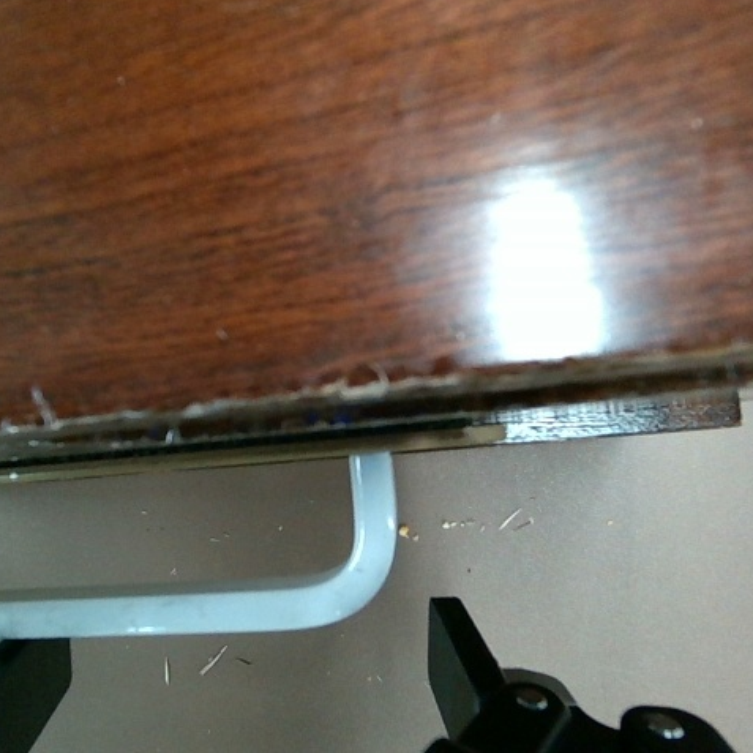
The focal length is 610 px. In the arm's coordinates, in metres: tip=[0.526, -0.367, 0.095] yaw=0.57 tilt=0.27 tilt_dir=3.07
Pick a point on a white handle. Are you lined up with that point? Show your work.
White handle: pixel (321, 599)
Going straight down, the gripper lands at: (317, 539)
Error right in the image ≈ 0.026 m
Error up in the image ≈ 0.017 m, ignoring height (the point only appears below the landing spot because of the viewpoint)
Image right, in the arm's axes = (cos(yaw), sin(yaw)) = (cos(0.57), sin(0.57)) = (0.842, 0.540)
Image up, in the arm's axes = (-sin(yaw), cos(yaw)) = (-0.540, 0.842)
Move = error right * image right + error up * image up = 0.026 * (0.842, 0.540) + 0.017 * (-0.540, 0.842) = (0.013, 0.028) m
New position = tip + move = (0.526, -0.367) + (0.013, 0.028) = (0.539, -0.339) m
Length of the move = sqrt(0.013^2 + 0.028^2) = 0.031 m
Lined up (within 0.02 m)? 0.031 >= 0.02, so no
